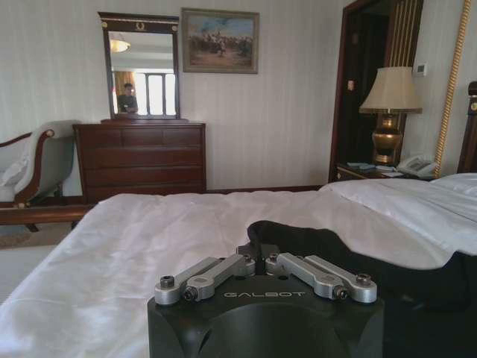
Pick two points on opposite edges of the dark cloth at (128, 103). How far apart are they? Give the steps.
Real size ≈ 18.3 cm
Edges: (118, 103), (136, 103)
Size in the image = 136 − 118 = 18 px
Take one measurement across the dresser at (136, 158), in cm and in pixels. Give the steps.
Real size ≈ 113.5 cm
Edges: (79, 164), (204, 152)
Size in the image = √((204 − 79)² + (164 − 152)²) = 126 px
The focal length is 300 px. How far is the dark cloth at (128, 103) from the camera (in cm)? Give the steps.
Depth = focal length × real size ÷ size in the image = 300 × 18.3 ÷ 18 = 305.0 cm
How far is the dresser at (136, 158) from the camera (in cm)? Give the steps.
Depth = focal length × real size ÷ size in the image = 300 × 113.5 ÷ 126 = 270.2 cm
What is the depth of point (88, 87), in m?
2.93
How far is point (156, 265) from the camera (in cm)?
76.0
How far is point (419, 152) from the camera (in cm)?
225.2
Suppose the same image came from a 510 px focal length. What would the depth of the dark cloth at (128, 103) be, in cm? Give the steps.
Depth = focal length × real size ÷ size in the image = 510 × 18.3 ÷ 18 = 518.5 cm
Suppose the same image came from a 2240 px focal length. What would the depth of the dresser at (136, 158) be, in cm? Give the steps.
Depth = focal length × real size ÷ size in the image = 2240 × 113.5 ÷ 126 = 2017.8 cm
